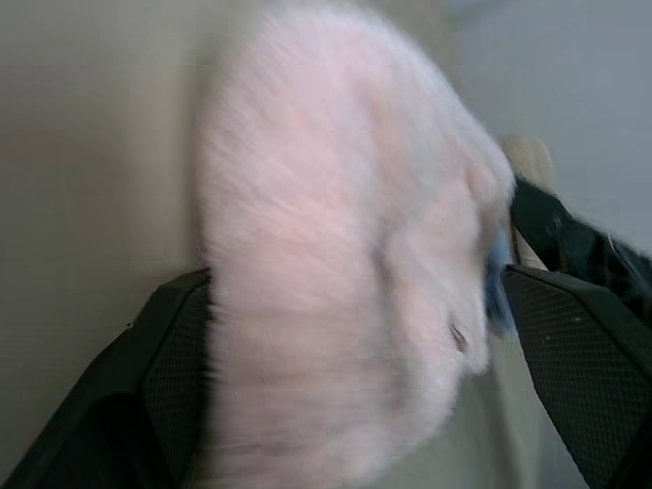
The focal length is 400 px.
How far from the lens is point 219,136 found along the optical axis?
3.39 inches

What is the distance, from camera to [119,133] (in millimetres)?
82

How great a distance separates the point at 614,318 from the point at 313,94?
0.238 ft

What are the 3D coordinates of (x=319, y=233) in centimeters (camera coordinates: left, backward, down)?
(0.1, -8.1, -0.2)

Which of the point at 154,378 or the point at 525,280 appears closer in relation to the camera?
the point at 154,378

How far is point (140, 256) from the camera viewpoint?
0.262 feet

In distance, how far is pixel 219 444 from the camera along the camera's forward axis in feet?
0.25

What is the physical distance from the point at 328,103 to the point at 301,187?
0.071ft

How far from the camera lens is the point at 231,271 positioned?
8.2 cm

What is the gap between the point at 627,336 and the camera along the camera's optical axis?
0.07m

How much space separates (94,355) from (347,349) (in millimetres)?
47

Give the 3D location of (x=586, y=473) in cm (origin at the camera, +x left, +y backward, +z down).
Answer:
(-4.7, -7.1, 4.1)

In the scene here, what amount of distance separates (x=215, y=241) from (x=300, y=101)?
1.37 inches

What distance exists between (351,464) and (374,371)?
0.062 feet

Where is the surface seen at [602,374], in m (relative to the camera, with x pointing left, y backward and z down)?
(-0.046, -0.066, 0.022)

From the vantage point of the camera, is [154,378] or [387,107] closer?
[154,378]

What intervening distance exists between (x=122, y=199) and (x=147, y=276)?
1.6 centimetres

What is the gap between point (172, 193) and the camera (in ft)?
0.28

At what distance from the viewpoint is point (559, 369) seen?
0.08 meters

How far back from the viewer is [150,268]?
8.1 cm
